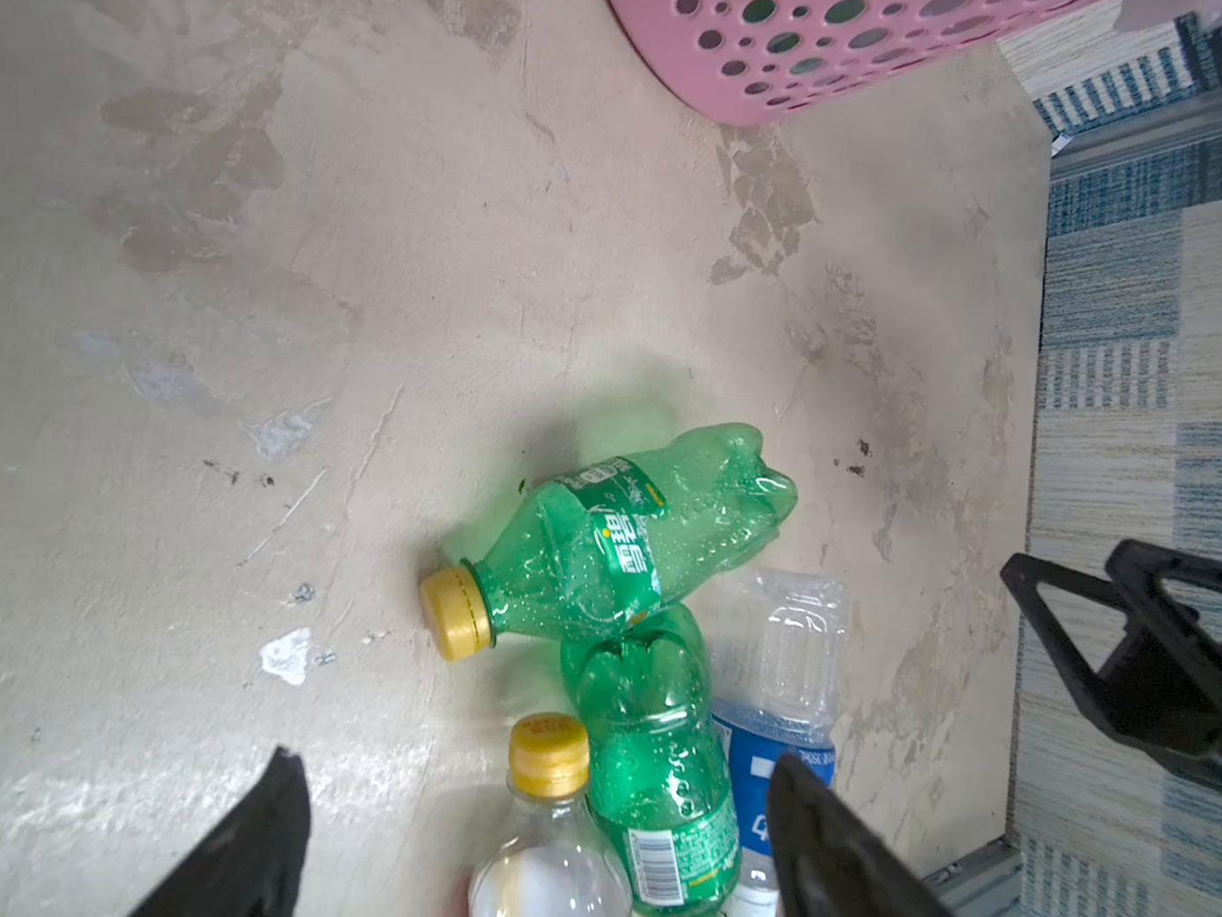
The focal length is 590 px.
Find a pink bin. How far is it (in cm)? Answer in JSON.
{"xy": [765, 25], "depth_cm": 24.1}
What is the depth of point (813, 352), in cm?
38.2
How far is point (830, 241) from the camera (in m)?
0.39
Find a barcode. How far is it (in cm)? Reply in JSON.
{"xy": [649, 844], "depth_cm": 22.8}
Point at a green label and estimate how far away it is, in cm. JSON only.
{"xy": [619, 496], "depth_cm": 22.1}
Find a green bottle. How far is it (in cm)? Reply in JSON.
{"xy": [660, 789], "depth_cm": 22.6}
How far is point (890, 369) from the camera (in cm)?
44.3
